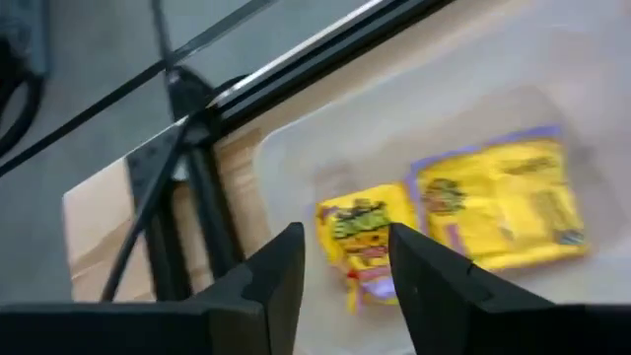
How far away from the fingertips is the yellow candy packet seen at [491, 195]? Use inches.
About 4.6 in.
